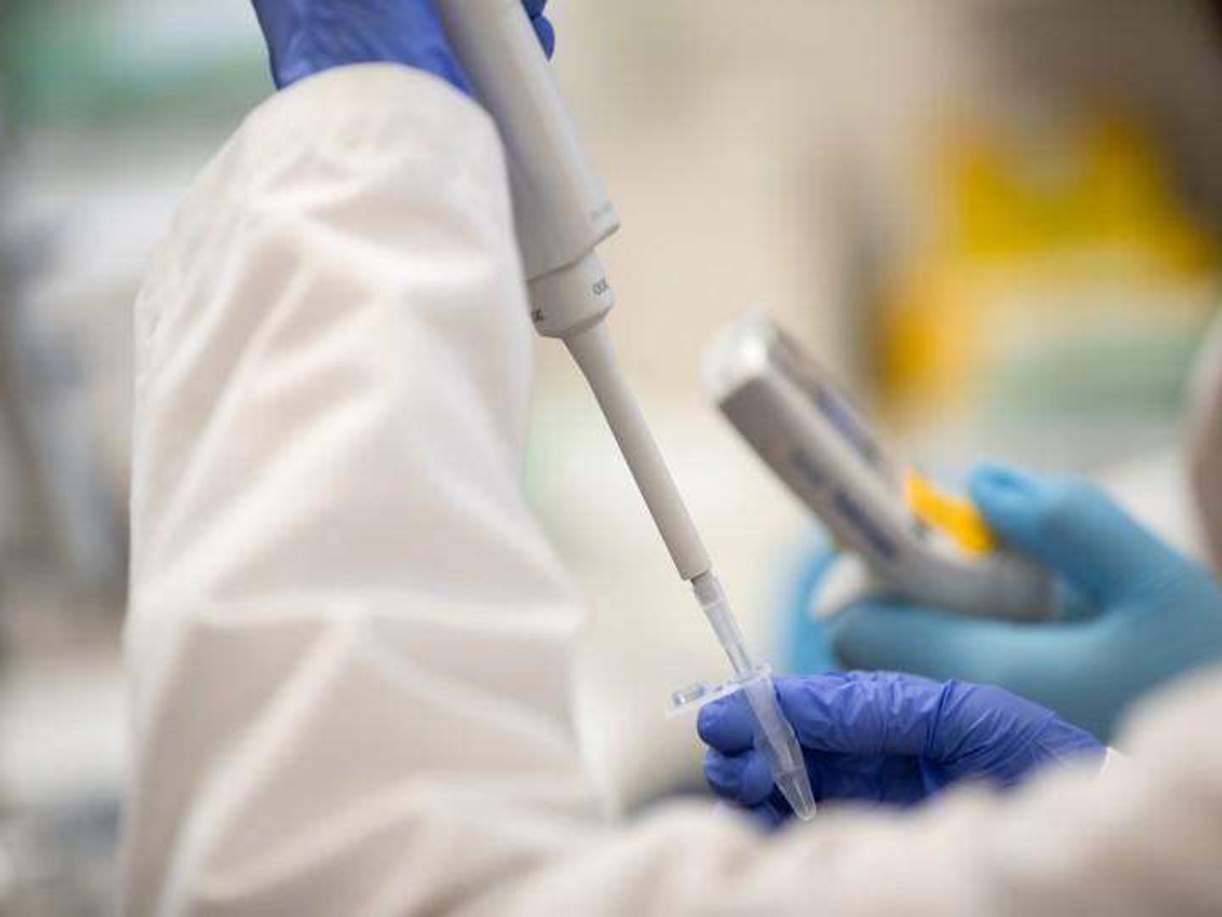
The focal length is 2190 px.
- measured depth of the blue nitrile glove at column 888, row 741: 56.3 cm
